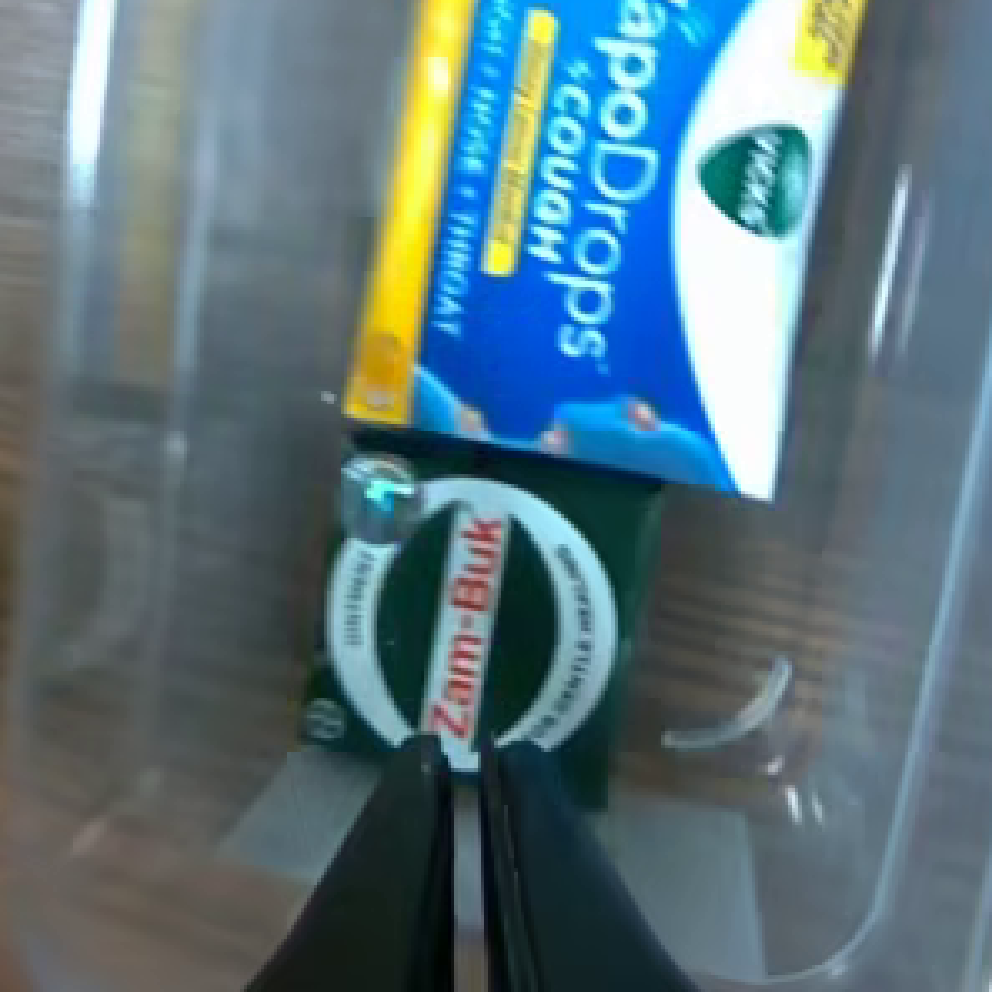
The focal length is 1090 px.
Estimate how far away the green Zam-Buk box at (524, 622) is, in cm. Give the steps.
Physical size ≈ 5.8 cm
Edges: (328, 584), (630, 644)
Size in pixels = √((630 − 328)² + (644 − 584)²) = 308 px
Distance = focal length × physical size / size in pixels = 1090 × 5.8 / 308 = 20.5 cm
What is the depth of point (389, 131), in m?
0.23
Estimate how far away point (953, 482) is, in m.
0.22
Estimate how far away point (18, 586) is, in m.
0.25
